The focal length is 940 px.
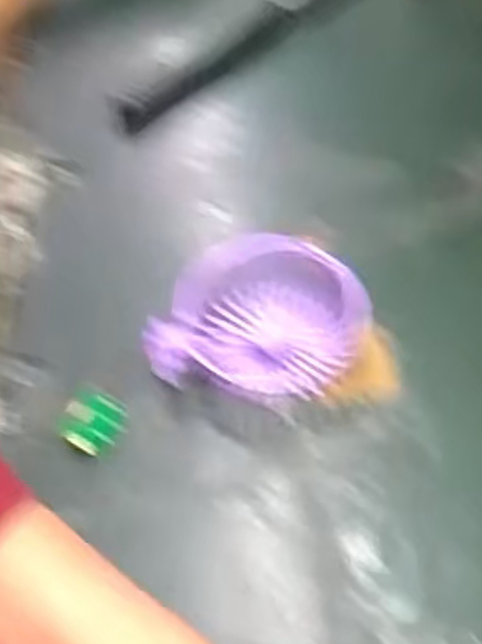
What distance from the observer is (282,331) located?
502mm

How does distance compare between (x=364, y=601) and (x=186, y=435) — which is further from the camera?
(x=186, y=435)

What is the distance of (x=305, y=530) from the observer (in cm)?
44.8

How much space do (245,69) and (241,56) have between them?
1.5 centimetres

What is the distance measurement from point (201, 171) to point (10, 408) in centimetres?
19.4

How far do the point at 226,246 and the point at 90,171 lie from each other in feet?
0.42

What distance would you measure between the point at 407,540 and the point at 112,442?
0.16 metres

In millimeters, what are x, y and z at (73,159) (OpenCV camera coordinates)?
(-107, -102, 608)

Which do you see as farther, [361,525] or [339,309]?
[339,309]

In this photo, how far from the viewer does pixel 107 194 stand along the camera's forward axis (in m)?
0.59

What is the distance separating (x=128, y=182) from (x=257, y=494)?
0.741 feet

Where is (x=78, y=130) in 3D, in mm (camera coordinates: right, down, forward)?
(-106, -124, 628)

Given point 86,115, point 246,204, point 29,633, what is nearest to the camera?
point 29,633

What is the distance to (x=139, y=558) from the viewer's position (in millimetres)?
442

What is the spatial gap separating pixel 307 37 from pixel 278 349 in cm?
25.5

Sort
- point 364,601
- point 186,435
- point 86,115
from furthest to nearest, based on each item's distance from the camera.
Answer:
point 86,115 > point 186,435 > point 364,601

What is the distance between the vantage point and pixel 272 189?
0.58 meters

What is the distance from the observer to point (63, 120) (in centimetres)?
63.6

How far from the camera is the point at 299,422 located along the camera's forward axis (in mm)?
481

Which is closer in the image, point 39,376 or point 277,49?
point 39,376

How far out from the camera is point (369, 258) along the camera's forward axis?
0.55 meters

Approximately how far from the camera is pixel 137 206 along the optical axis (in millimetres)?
587

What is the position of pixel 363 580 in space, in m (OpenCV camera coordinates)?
(0.057, 0.120, 0.428)
